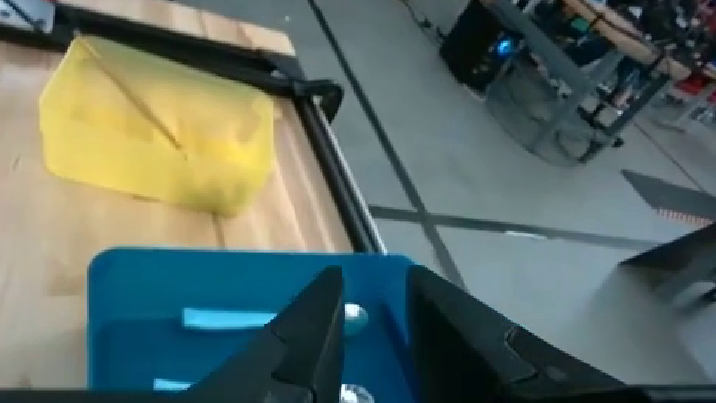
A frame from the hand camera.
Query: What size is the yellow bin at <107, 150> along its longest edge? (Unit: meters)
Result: 0.189 meters or so.
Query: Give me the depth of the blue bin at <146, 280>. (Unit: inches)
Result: The blue bin at <146, 280> sits about 12.6 inches away.
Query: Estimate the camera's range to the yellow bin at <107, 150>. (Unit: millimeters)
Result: The depth is 382 millimeters.
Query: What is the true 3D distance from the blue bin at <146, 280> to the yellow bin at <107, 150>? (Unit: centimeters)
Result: Just about 12.6 centimeters.
